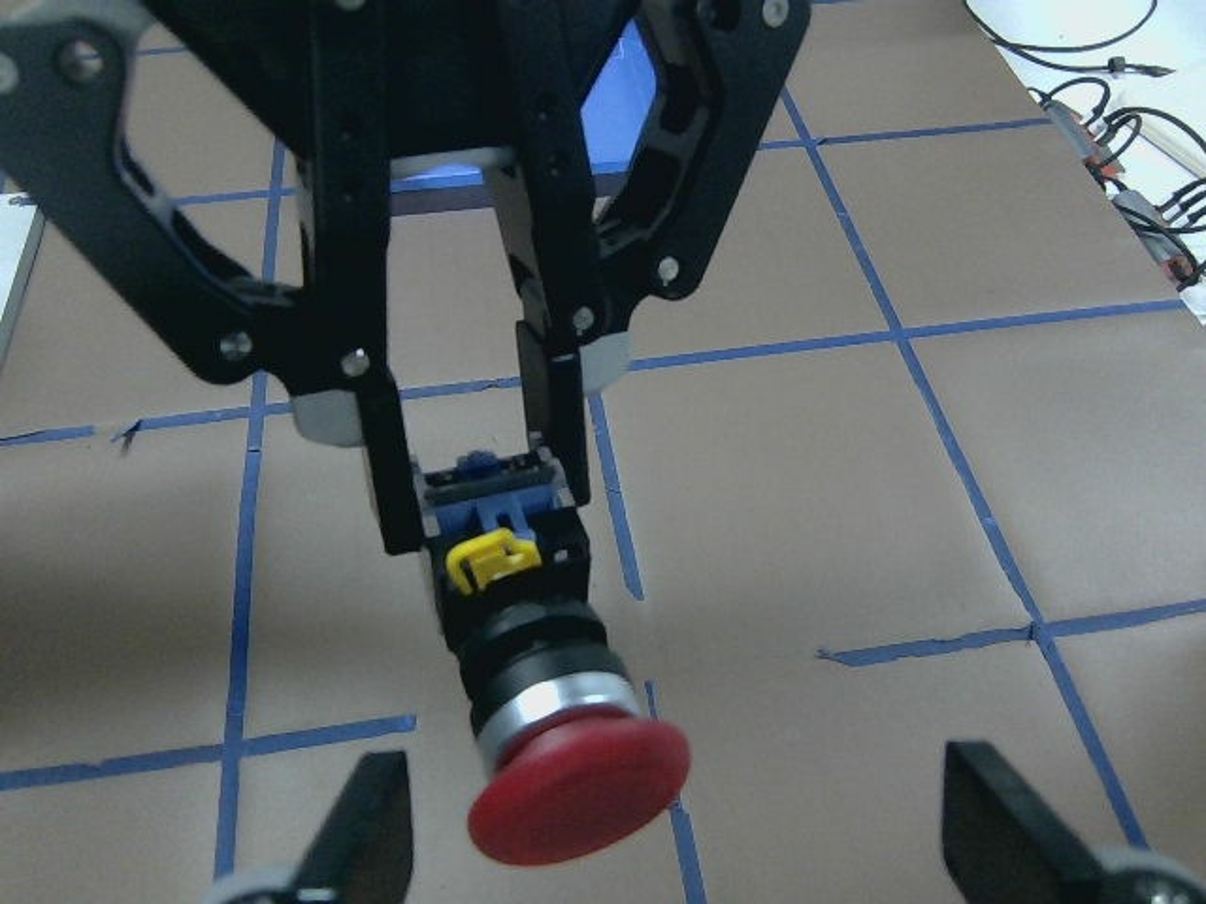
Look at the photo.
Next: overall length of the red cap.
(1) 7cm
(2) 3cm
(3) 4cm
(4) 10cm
(3)

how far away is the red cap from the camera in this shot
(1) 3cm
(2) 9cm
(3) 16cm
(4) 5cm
(3)

